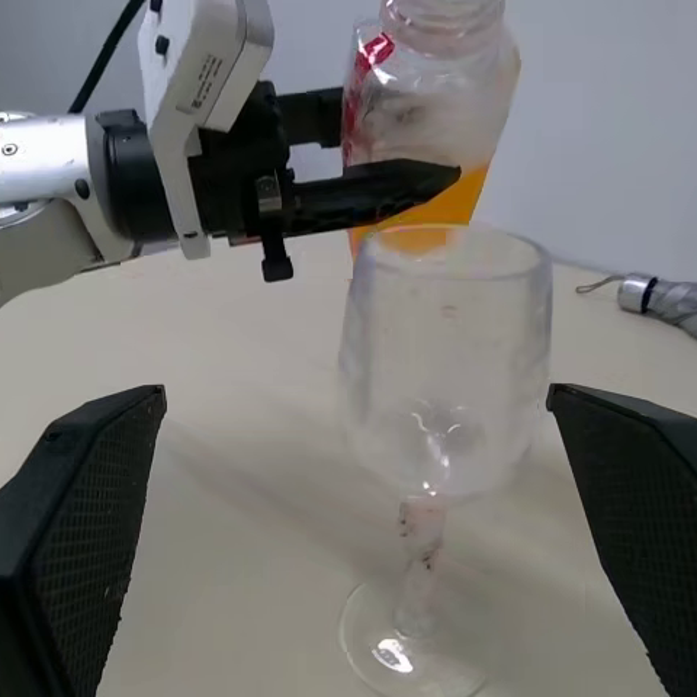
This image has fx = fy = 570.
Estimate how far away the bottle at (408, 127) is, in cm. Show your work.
Actual span ≈ 5.9 cm
Opposite edges: (343, 127), (503, 127)
Apparent span = 503 - 343 = 160 px
Distance = focal length * actual span / apparent span = 570 * 5.9 / 160 = 21.0 cm
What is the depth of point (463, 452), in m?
0.183
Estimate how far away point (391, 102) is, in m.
0.198
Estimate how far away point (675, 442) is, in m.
0.072
